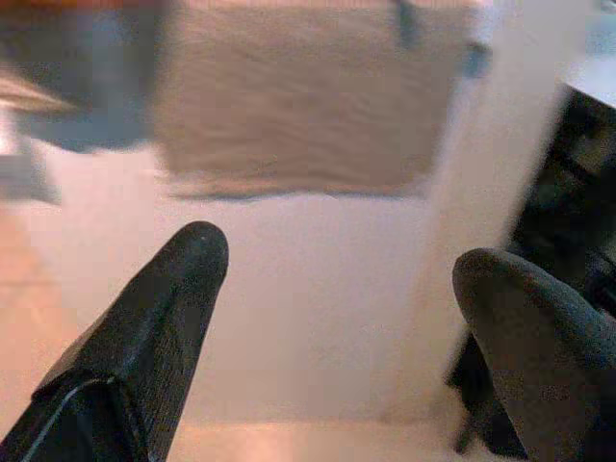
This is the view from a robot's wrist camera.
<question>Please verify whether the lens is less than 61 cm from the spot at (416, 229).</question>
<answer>yep</answer>
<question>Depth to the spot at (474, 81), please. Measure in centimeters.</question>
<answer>about 34.7 cm</answer>
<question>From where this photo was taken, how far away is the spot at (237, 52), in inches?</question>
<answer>about 12.8 in</answer>
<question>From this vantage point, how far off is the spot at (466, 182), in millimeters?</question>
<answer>about 420 mm</answer>
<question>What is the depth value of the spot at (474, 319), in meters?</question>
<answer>about 0.095 m</answer>
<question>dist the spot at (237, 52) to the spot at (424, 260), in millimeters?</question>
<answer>about 328 mm</answer>
